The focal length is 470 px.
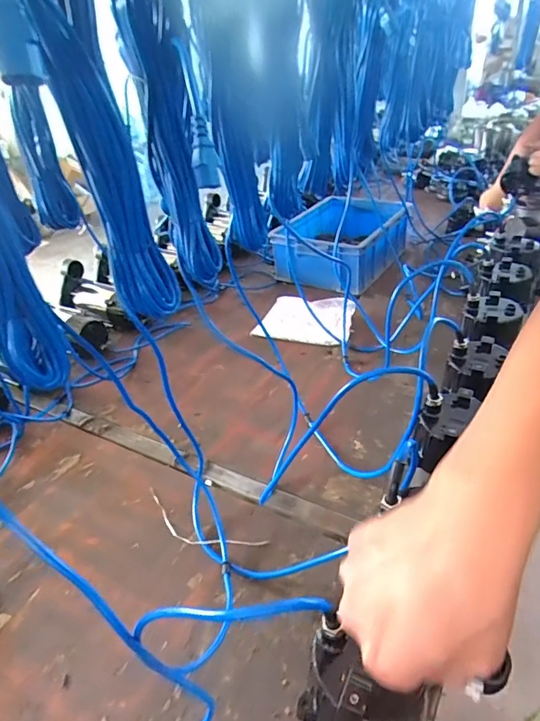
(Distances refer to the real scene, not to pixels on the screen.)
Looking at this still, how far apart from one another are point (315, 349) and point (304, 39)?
0.619m

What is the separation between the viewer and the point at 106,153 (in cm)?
46.6

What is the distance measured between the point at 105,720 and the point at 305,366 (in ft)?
2.369

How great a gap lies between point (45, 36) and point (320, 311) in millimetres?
901

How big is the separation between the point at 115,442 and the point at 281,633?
495 millimetres

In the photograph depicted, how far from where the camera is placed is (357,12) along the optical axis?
2.923ft

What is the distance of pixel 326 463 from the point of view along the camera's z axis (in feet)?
2.681

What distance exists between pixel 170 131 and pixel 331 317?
72.1 centimetres

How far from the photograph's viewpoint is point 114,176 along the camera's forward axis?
1.583ft

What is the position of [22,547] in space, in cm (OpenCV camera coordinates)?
(-38.6, 29.2, 75.0)

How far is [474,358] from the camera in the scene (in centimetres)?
62.0

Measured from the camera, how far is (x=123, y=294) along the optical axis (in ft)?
1.824

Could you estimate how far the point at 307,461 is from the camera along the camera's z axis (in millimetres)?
818

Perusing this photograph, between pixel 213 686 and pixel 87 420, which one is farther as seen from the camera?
pixel 87 420

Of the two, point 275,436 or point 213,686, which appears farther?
point 275,436

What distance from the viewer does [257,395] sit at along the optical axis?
0.980 meters

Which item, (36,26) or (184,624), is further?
(184,624)

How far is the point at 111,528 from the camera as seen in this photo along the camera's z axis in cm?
76.5

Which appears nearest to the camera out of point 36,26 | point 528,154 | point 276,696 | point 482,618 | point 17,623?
point 482,618

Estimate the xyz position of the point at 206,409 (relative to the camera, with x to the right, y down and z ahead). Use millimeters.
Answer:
(-128, 102, 961)

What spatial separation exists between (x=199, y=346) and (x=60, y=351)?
67.2 cm

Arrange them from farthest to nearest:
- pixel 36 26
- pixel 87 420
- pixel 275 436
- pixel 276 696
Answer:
pixel 87 420, pixel 275 436, pixel 276 696, pixel 36 26

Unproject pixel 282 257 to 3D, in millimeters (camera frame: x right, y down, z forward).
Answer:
(37, -301, 1384)
